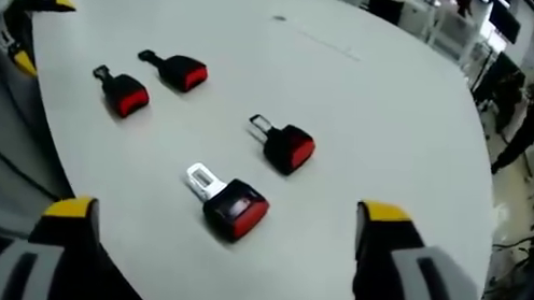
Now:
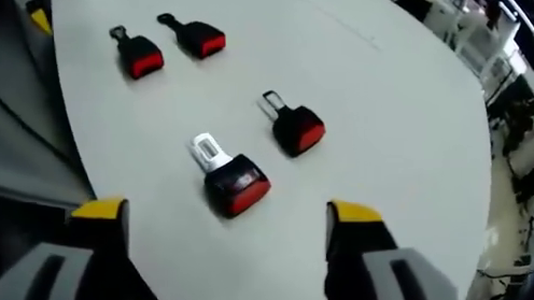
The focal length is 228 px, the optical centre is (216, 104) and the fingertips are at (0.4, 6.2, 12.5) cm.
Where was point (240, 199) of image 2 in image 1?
[241, 222]
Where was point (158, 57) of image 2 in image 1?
[143, 94]
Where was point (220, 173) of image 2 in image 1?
[217, 200]
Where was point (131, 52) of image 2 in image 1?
[116, 90]
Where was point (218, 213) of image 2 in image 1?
[220, 238]
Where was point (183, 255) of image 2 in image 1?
[191, 283]
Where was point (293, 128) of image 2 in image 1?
[283, 147]
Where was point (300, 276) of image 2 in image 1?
[312, 287]
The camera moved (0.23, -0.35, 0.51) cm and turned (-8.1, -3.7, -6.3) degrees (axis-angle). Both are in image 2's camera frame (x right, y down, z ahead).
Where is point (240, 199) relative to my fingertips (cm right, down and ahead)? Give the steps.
In image 1: (241, 222)
Lens distortion: too large to triangulate
Depth by eye ≈ 18.8 cm
Right of the camera ≈ 2.2 cm
Down from the camera ≈ 8.4 cm
Offset = (right, down, depth) - fingertips = (2.2, 8.4, 18.8) - (0.4, 6.2, 12.5) = (1.8, 2.2, 6.3) cm
Between the fingers? no
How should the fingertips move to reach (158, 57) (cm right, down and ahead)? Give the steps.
In image 1: (143, 94)
Lens distortion: small
With the camera's turn undone = (143, 94) rotated by (8.1, 3.7, 6.3) degrees = (161, 55)
Shift in x = 161 - 158 = 3 px, too small to triangulate
Depth by eye ≈ 30.0 cm
Right of the camera ≈ -7.8 cm
Down from the camera ≈ -6.4 cm
Offset = (right, down, depth) - fingertips = (-7.8, -6.4, 30.0) - (0.4, 6.2, 12.5) = (-8.2, -12.6, 17.5) cm
Between the fingers? no
